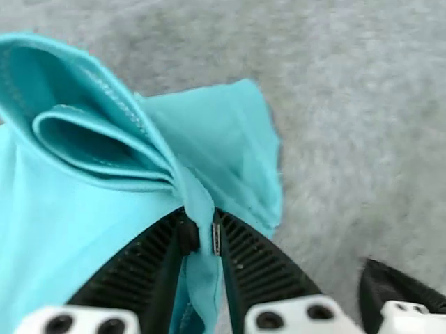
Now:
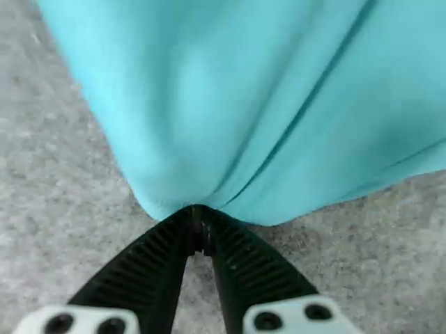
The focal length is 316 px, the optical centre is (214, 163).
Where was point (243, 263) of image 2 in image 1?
on the gripper
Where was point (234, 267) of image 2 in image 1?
on the gripper
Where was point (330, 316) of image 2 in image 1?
on the gripper
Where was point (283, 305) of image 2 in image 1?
on the gripper
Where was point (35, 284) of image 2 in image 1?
out of view
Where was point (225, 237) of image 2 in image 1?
on the gripper
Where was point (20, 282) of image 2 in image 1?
out of view
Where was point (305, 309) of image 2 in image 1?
on the gripper
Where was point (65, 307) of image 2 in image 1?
on the gripper
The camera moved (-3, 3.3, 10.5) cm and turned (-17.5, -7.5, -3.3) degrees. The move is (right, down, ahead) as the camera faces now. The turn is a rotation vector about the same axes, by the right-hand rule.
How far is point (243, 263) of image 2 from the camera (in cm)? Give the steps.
Match in image 1: it moves with the camera, so can't triangulate
Estimated depth ≈ 9.5 cm
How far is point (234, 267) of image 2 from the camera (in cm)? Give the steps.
Match in image 1: it moves with the camera, so can't triangulate
Estimated depth ≈ 9.4 cm
